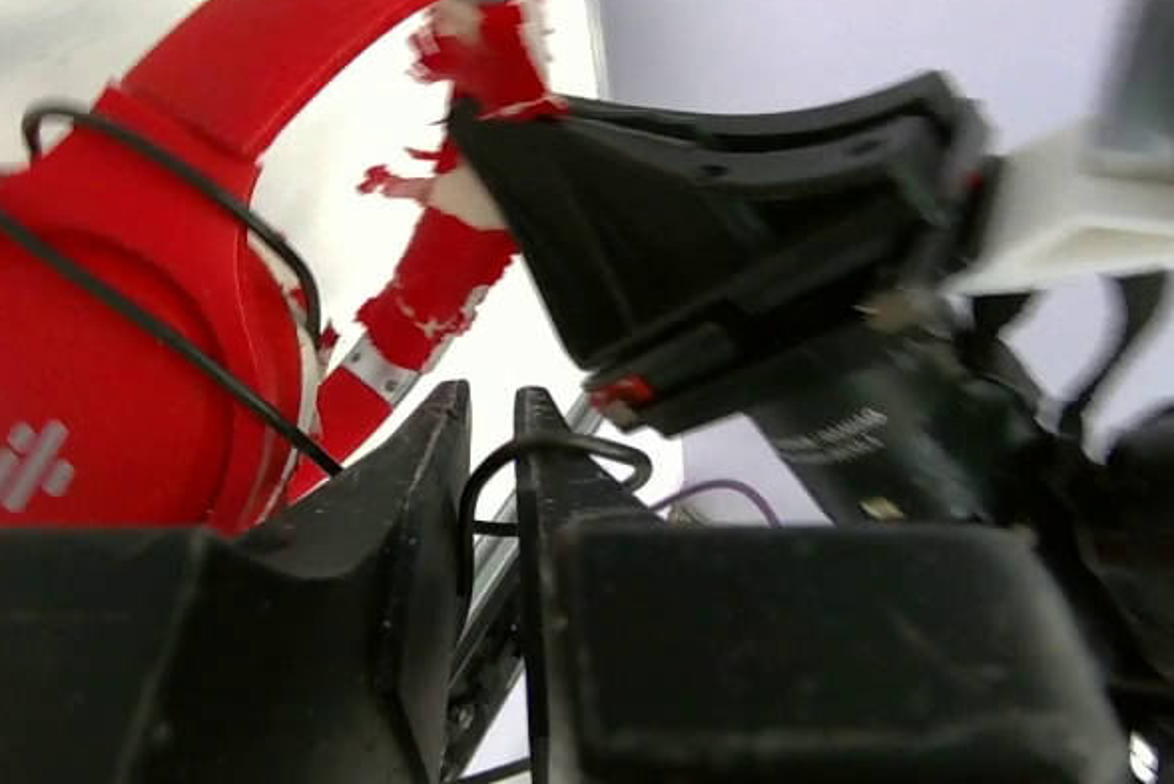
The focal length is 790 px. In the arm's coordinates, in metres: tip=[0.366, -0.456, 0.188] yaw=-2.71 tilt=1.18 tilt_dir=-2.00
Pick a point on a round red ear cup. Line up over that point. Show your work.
Round red ear cup: at (120, 254)
Spot straight below the gripper: (18, 308)
Error right in the picture ≈ -0.045 m, ignoring height (the point only appears right of the landing spot because of the viewpoint)
Error up in the picture ≈ 0.032 m
Picture right, in the arm's axes = (cos(yaw), sin(yaw)) = (cos(-2.71), sin(-2.71)) = (-0.908, -0.418)
Picture up, in the arm's axes = (-sin(yaw), cos(yaw)) = (0.418, -0.908)
Move = error right · picture right + error up · picture up = -0.045 · (-0.908, -0.418) + 0.032 · (0.418, -0.908) = (0.054, -0.010) m
New position = tip + move = (0.366, -0.456) + (0.054, -0.010) = (0.420, -0.466) m
Length of the move = √(0.054² + (-0.010)²) = 0.055 m
Lined up to begin with (within 0.02 m)? 0.055 ≥ 0.02, so no
